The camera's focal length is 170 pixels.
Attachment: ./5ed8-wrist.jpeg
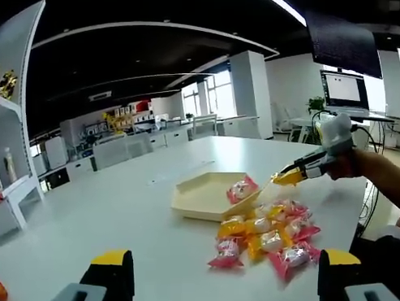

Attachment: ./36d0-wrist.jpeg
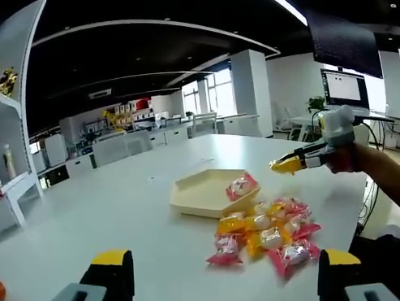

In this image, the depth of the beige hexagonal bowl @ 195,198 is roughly 0.4 metres.
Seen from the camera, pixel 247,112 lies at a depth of 4.2 metres.
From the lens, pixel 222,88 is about 5.5 metres away.
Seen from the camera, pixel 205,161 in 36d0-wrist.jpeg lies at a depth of 0.7 metres.
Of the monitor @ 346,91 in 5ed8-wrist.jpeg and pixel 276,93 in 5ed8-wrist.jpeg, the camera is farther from pixel 276,93 in 5ed8-wrist.jpeg.
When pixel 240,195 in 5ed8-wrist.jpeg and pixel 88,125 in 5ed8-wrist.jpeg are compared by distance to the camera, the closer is pixel 240,195 in 5ed8-wrist.jpeg.
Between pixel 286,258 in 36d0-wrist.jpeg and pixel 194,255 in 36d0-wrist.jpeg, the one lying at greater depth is pixel 194,255 in 36d0-wrist.jpeg.
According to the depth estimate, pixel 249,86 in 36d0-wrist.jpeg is 3.9 metres from the camera.
